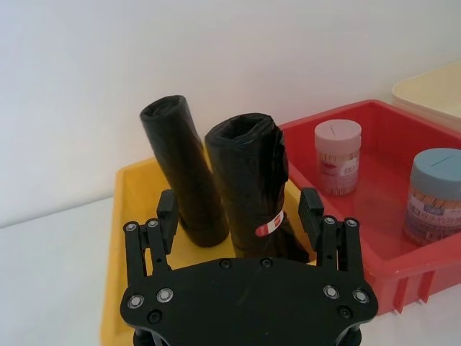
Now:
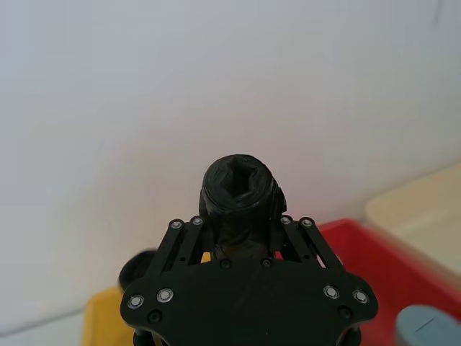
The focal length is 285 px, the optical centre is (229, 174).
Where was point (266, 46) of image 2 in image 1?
out of view
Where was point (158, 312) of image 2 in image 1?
on the gripper
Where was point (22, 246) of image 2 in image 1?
[54, 117]
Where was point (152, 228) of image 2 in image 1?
hidden
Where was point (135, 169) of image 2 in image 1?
[151, 42]
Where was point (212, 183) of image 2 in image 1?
moved
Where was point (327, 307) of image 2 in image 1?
on the gripper
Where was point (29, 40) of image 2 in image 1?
out of view
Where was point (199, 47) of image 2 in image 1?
out of view
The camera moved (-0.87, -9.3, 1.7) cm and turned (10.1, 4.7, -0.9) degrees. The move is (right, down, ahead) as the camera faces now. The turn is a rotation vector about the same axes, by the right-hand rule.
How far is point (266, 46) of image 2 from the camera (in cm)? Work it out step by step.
In image 1: out of view, so can't triangulate
Depth by eye: about 34.3 cm
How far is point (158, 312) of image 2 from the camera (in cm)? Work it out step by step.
In image 1: it moves with the camera, so can't triangulate
Depth by eye: about 9.9 cm
